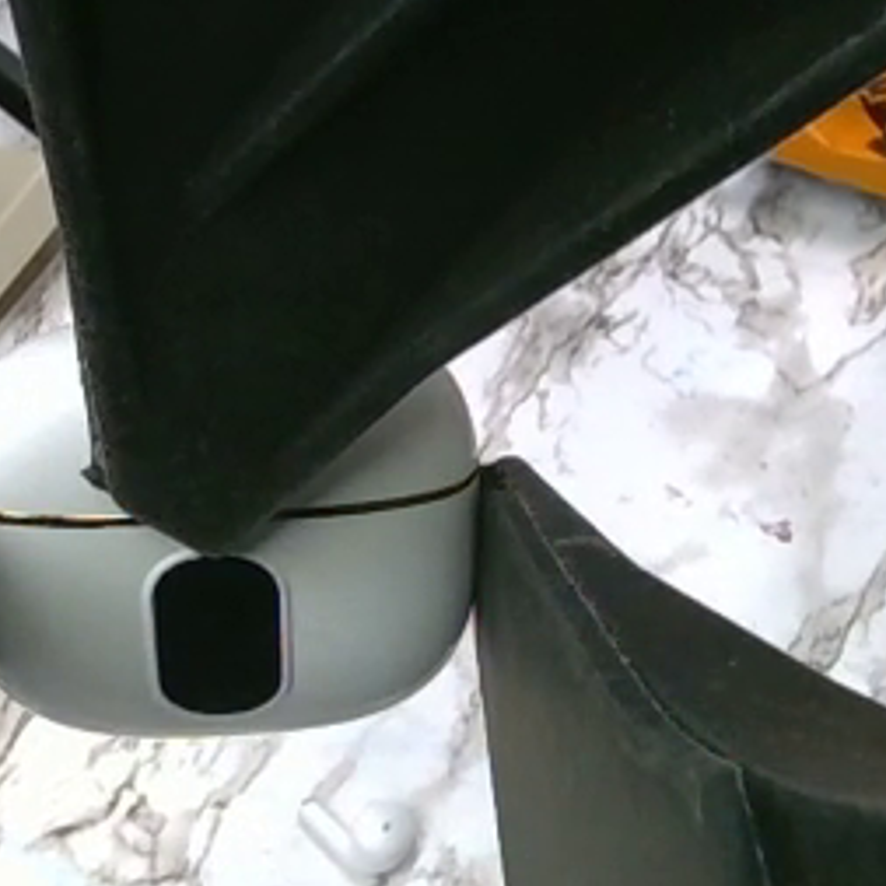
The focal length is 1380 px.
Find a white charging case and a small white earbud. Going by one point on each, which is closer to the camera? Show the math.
White charging case: at (127, 635), depth ≈ 13.2 cm
Small white earbud: at (379, 838), depth ≈ 34.6 cm
Compare the depths: 13.2 < 34.6
Closer: white charging case
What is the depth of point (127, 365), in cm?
11.0
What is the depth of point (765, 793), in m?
0.06
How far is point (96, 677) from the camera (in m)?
0.13
